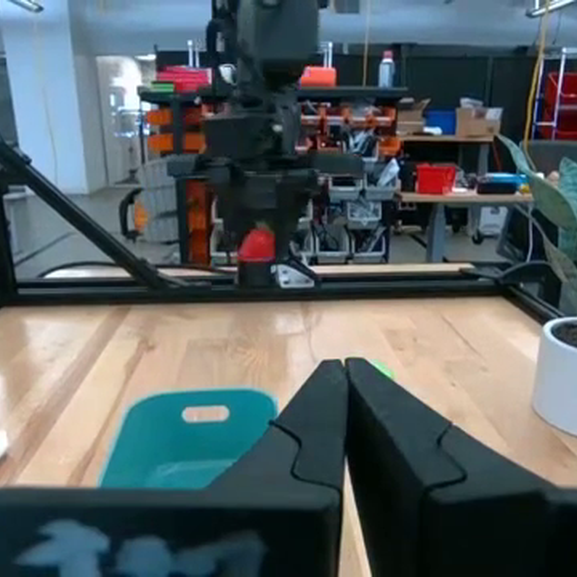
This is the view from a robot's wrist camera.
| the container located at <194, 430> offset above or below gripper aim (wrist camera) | 17.4 centimeters down |
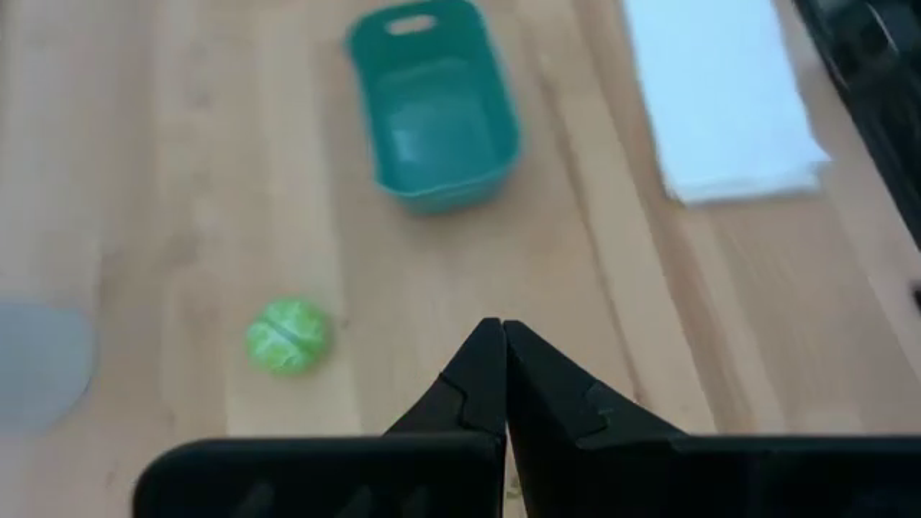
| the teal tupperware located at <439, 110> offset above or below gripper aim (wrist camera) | 4.4 centimeters up |
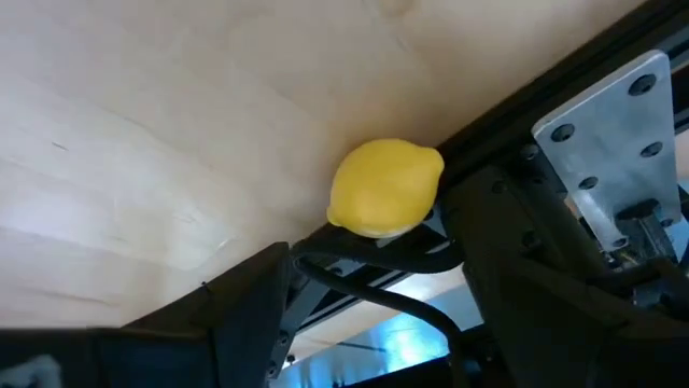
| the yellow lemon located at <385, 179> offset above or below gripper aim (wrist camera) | 0.7 centimeters up |
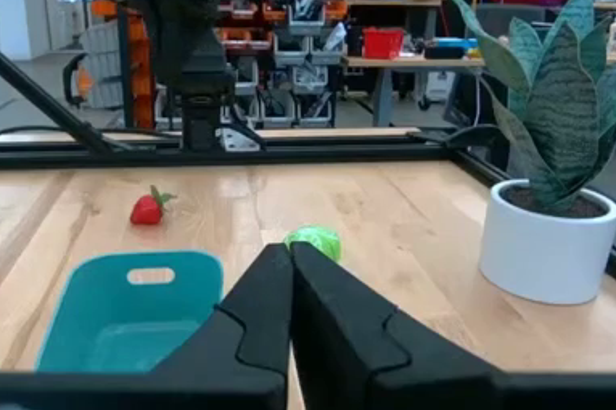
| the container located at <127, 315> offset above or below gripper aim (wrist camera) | 17.5 centimeters down |
